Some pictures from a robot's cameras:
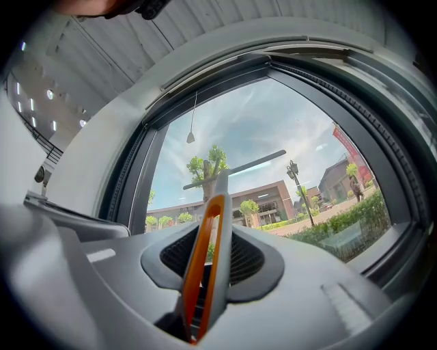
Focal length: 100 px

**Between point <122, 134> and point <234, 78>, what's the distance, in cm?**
66.5

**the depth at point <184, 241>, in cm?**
7.6

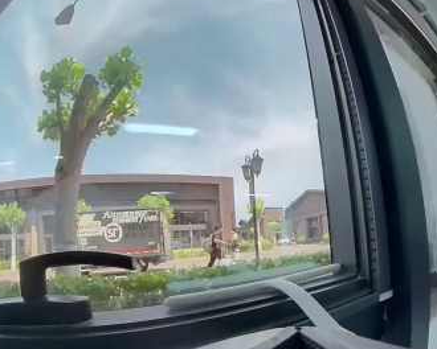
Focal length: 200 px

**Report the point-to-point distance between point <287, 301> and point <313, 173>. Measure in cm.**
22.5

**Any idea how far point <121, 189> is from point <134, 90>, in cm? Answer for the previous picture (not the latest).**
78.3

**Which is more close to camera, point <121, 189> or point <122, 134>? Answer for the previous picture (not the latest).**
point <121, 189>

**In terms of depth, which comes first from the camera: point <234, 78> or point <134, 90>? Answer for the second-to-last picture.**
point <234, 78>

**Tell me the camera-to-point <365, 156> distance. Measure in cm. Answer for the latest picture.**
23.5

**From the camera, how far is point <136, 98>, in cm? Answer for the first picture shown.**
56.7

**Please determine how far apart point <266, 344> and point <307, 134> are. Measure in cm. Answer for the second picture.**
34.4

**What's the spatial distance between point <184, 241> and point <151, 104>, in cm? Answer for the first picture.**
88.3

